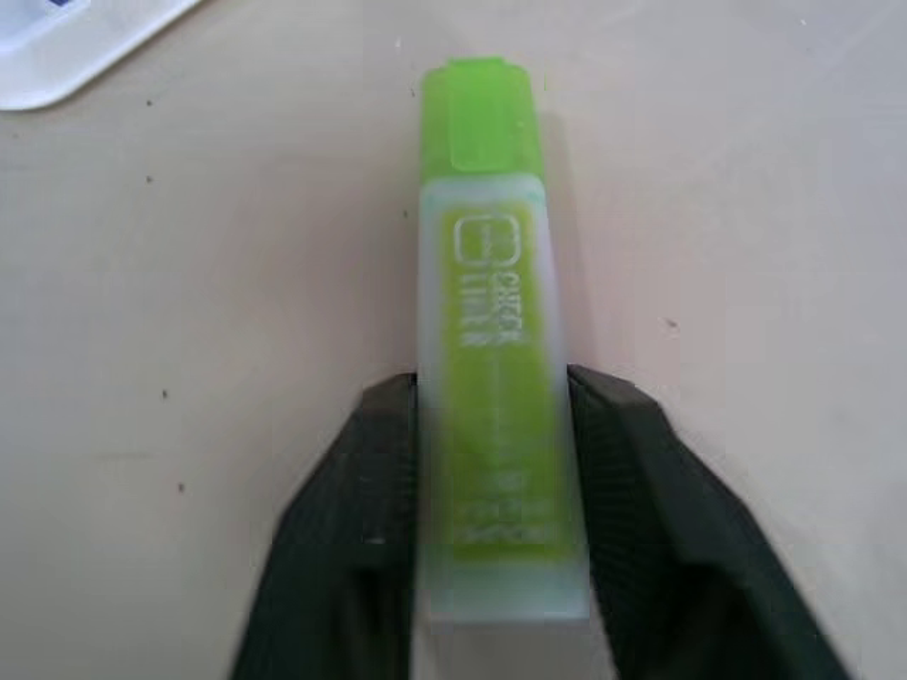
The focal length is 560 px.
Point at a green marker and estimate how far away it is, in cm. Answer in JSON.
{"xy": [502, 553], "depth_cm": 7.8}
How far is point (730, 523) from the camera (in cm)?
6.2
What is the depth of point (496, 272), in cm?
9.4
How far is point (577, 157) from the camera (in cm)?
12.8
